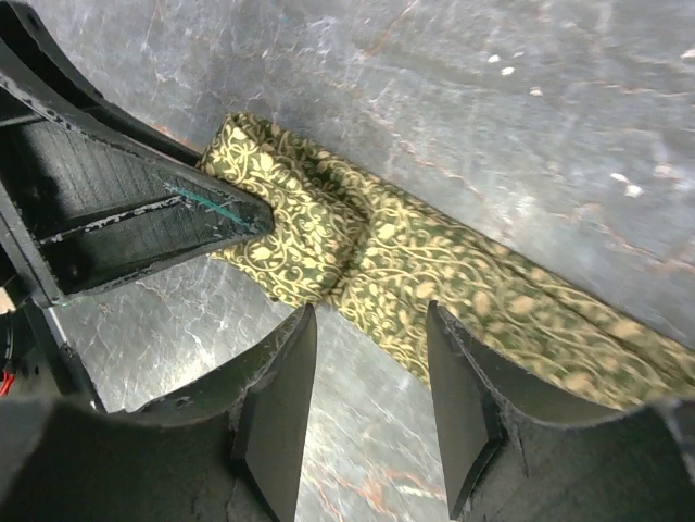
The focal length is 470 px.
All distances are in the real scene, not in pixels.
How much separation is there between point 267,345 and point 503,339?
0.276 feet

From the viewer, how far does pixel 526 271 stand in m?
0.158

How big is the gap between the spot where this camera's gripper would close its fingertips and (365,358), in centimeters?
5.3

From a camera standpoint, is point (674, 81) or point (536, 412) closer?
point (536, 412)

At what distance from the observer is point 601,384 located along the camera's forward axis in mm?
137

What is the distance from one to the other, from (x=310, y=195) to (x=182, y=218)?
0.161ft

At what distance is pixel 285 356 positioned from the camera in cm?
10.0

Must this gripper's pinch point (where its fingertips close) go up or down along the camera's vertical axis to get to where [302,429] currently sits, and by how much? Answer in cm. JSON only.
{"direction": "down", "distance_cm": 2.3}

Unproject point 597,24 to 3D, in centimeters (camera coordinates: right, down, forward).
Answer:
(8.3, -7.8, 14.9)

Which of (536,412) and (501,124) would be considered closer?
(536,412)

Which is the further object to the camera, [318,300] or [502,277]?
[318,300]

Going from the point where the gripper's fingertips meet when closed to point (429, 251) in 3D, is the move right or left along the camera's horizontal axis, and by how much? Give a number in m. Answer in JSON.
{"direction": "right", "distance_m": 0.023}

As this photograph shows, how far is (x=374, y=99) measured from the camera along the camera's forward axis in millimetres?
196

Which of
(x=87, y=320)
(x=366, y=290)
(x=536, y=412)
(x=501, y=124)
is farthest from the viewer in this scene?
(x=87, y=320)

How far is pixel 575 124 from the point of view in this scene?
15.3cm

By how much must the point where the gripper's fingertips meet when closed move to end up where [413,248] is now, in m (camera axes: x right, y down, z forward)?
(0.018, -0.022, 0.028)

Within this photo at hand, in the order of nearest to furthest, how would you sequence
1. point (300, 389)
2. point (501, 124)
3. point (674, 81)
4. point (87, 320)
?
point (300, 389) < point (674, 81) < point (501, 124) < point (87, 320)

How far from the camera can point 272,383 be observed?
0.086 m

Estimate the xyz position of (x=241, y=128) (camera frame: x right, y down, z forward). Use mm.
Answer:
(-40, -50, 182)

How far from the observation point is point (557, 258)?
0.509 ft

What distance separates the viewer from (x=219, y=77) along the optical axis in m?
0.248

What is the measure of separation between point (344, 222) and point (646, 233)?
0.339ft

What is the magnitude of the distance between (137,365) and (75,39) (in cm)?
22.4

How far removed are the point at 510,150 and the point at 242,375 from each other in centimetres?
12.4

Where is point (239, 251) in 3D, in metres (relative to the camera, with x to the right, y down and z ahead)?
(-0.045, -0.004, 0.198)

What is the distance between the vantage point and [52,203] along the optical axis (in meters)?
0.170

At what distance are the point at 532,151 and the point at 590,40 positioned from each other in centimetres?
3.9
